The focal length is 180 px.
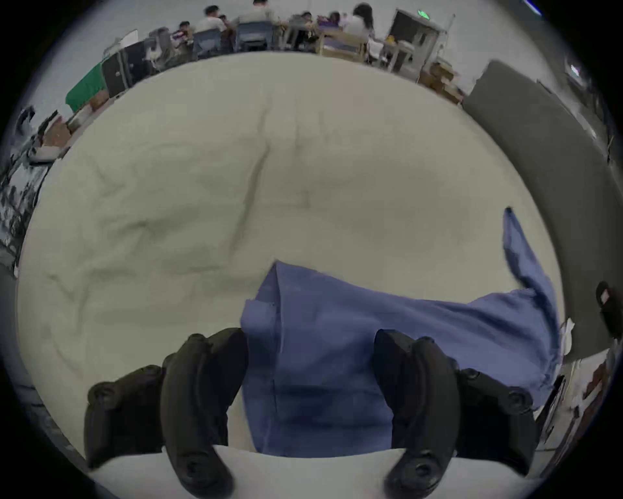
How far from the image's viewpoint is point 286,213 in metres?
0.168

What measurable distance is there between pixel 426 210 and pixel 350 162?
0.113 meters

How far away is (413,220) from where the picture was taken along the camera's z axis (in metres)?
0.188

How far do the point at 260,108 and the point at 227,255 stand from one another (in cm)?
27.0

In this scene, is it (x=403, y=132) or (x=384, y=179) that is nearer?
(x=384, y=179)

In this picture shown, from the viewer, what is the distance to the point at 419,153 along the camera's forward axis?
0.838ft

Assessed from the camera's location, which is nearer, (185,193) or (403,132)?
(185,193)

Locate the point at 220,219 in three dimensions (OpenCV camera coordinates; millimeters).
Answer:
(-84, -29, 156)

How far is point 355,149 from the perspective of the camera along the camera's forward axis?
224 millimetres

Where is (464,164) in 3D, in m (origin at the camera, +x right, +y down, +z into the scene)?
(0.342, -0.193, 0.288)

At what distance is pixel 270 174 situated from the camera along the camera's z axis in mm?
186

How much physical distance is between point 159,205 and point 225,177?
8.1cm

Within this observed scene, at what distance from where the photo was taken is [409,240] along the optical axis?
176 millimetres

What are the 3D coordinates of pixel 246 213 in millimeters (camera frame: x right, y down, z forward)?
(-60, -34, 162)

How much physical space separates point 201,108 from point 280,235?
327 millimetres

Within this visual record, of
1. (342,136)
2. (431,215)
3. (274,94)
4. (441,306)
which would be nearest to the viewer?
(441,306)

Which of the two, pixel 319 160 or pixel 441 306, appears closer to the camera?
pixel 441 306

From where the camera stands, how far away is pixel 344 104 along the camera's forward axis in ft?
0.959

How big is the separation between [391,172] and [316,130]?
124 mm

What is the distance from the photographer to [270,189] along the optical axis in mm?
177

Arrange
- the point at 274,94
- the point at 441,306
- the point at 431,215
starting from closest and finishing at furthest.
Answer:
1. the point at 441,306
2. the point at 431,215
3. the point at 274,94

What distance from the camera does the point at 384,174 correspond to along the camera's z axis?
0.211 meters

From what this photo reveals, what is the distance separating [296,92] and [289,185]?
11.42 inches
